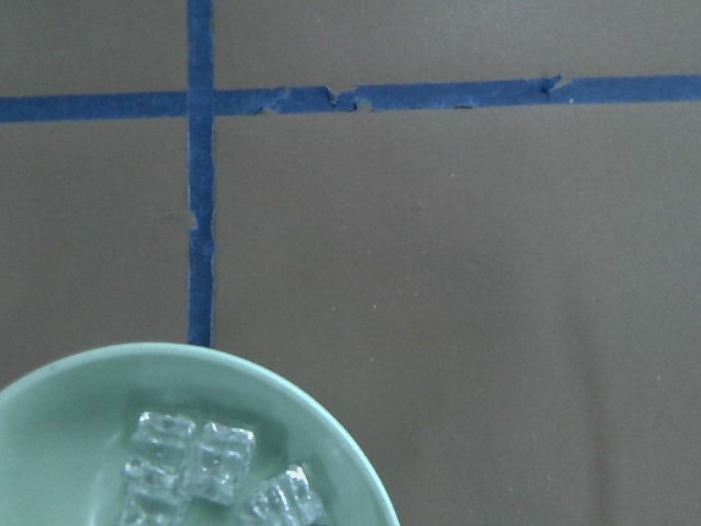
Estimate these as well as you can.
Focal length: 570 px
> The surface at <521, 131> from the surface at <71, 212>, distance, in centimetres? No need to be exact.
~17cm
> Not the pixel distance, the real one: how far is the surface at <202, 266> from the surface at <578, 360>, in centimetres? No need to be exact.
14cm or so.
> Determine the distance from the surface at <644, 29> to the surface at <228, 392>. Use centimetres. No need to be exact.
About 20cm.
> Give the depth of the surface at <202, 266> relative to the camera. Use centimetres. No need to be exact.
About 21cm from the camera.
